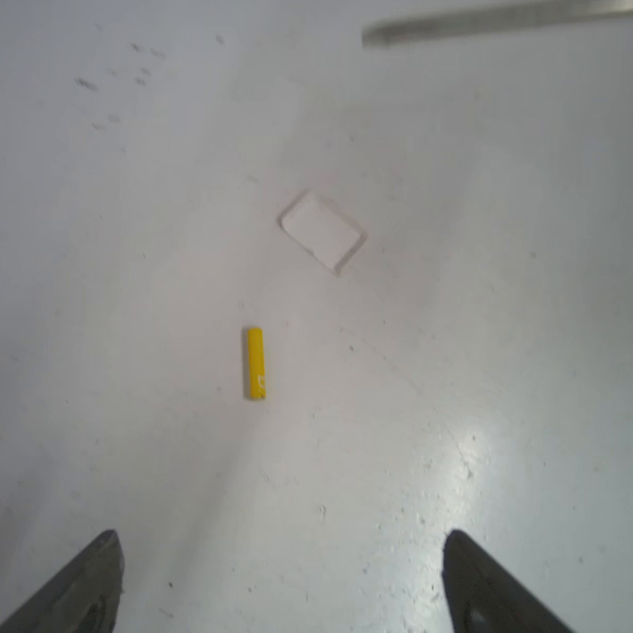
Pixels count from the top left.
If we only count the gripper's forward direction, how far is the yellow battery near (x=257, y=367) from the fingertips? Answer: Looks like 13.2 centimeters.
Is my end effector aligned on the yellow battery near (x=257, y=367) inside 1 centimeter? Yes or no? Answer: no
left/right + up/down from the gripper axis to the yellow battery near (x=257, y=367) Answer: Move 0.9 centimeters to the left and 2.4 centimeters down.
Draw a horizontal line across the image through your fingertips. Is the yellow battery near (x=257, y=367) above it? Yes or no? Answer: Yes.
